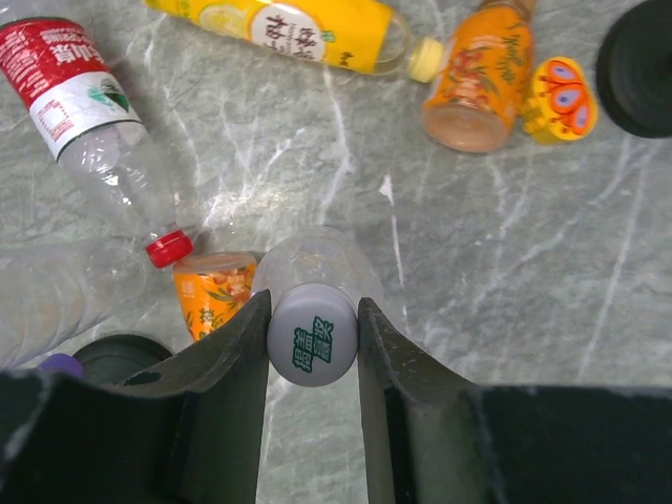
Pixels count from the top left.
Input: Estimate the physical length of the red cap located at 171,247 from the picture. Answer in mm.
Output: 32 mm
Input: What's the minimum gripper opening that fits around the red cap located at 171,247, in mm?
Output: 21 mm
Input: Identify the one closer to the camera: the white cap located at 311,336 or the red cap located at 171,247.
Output: the white cap
Input: What's the camera's distance to the orange bottle located at 475,99, in mm?
Output: 264 mm
